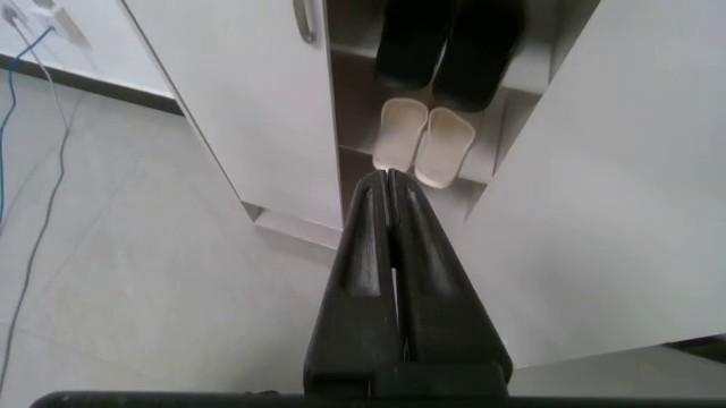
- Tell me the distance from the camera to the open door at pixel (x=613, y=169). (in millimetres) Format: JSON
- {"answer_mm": 388}
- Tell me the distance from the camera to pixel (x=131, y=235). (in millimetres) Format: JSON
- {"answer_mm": 1102}
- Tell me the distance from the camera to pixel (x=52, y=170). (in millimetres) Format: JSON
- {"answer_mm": 1195}
